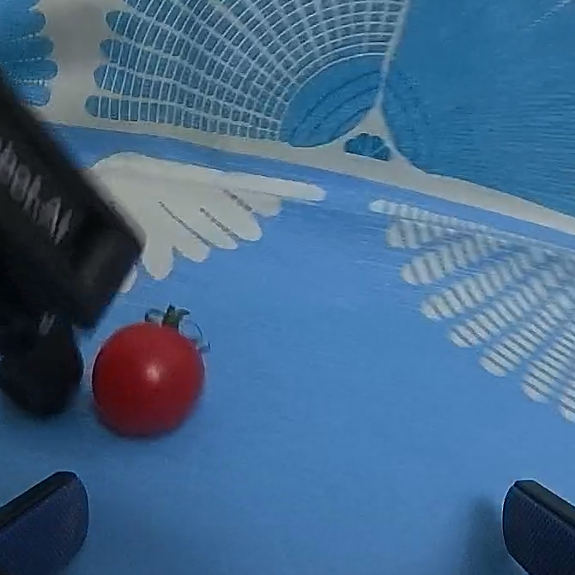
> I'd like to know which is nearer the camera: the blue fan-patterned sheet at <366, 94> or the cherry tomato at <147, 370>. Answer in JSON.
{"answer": "cherry tomato"}
